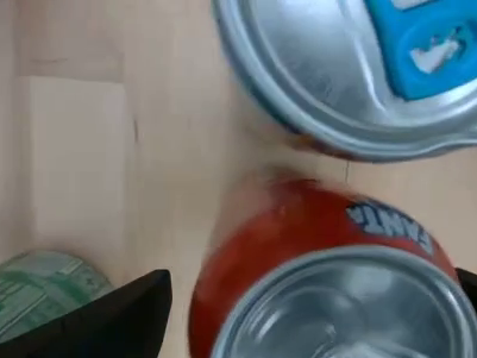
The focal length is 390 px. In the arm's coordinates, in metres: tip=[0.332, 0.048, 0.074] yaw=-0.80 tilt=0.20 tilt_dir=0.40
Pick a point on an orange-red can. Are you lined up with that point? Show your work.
Orange-red can: pixel (337, 321)
Going straight down, the gripper lands at: (312, 281)
Error right in the picture ≈ -0.002 m
Error up in the picture ≈ 0.006 m (measured parallel to the ground, though from here the point appears below the landing spot)
Picture right, in the arm's axes = (cos(yaw), sin(yaw)) = (cos(-0.80), sin(-0.80)) = (0.697, -0.717)
Picture up, in the arm's axes = (-sin(yaw), cos(yaw)) = (0.717, 0.697)
Move = error right × picture right + error up × picture up = -0.002 × (0.697, -0.717) + 0.006 × (0.717, 0.697) = (0.003, 0.006) m
New position = tip + move = (0.332, 0.048) + (0.003, 0.006) = (0.335, 0.054) m
Distance to move = √(0.003² + 0.006²) = 0.007 m
Lined up (within 0.02 m)? 0.007 < 0.02, so yes
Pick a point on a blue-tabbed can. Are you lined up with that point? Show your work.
Blue-tabbed can: pixel (408, 71)
Going straight down, the gripper lands at: (312, 281)
Error right in the picture ≈ 0.011 m
Error up in the picture ≈ 0.052 m
Picture right, in the arm's axes = (cos(yaw), sin(yaw)) = (cos(-0.80), sin(-0.80)) = (0.697, -0.717)
Picture up, in the arm's axes = (-sin(yaw), cos(yaw)) = (0.717, 0.697)
Move = error right × picture right + error up × picture up = 0.011 × (0.697, -0.717) + 0.052 × (0.717, 0.697) = (0.045, 0.028) m
New position = tip + move = (0.332, 0.048) + (0.045, 0.028) = (0.377, 0.076) m
Distance to move = √(0.045² + 0.028²) = 0.053 m
Lined up (within 0.02 m)? 0.053 ≥ 0.02, so no
